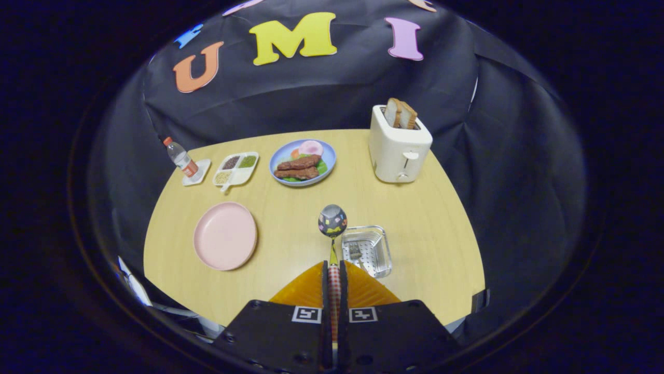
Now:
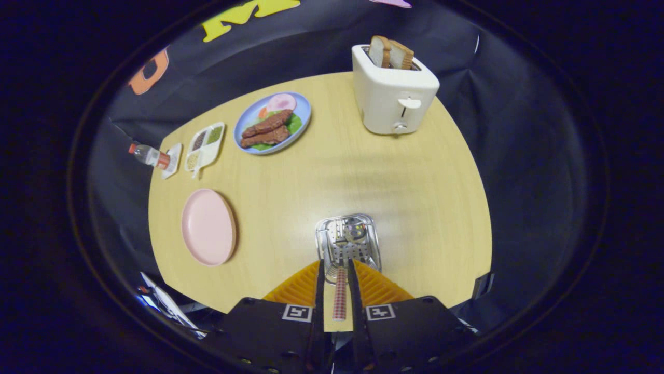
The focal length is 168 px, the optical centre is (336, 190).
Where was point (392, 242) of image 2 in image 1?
[395, 264]
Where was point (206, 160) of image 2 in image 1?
[236, 180]
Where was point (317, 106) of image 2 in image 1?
[339, 155]
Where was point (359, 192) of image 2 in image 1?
[369, 223]
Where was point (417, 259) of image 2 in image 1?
[416, 278]
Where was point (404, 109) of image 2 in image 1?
[407, 160]
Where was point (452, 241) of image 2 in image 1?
[446, 263]
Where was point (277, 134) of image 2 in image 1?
[308, 172]
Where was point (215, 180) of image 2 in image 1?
[242, 198]
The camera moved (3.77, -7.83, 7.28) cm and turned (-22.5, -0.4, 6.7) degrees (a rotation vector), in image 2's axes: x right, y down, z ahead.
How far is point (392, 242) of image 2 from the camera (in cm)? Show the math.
Same point in image 1: (395, 264)
Lens distortion: too large to triangulate
Depth by eye ≈ 28.0 cm
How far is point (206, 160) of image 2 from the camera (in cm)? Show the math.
Same point in image 1: (236, 180)
Lens distortion: too large to triangulate
Depth by eye ≈ 35.5 cm
